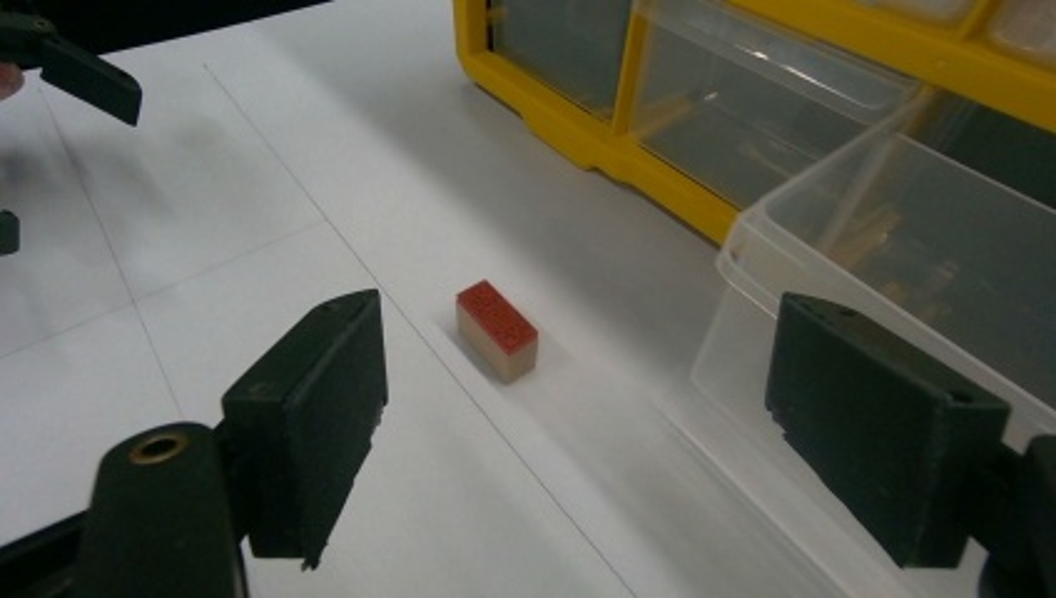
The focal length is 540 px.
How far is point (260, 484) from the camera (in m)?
0.068
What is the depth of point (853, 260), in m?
0.187
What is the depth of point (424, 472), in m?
0.194
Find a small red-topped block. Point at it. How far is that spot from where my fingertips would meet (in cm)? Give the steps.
Where the fingertips would meet: pixel (569, 340), depth ~ 11.2 cm
Small red-topped block: pixel (496, 330), depth ~ 20.5 cm
Ahead = object depth - fingertip depth = 20.5 - 11.2 = 9.3 cm
Right of the fingertips ~ -2.0 cm
Down from the fingertips ~ 0.3 cm
Total distance = sqrt(ahead**2 + right**2 + down**2) = sqrt(9.3**2 + (-2.0)**2 + 0.3**2) = 9.5 cm
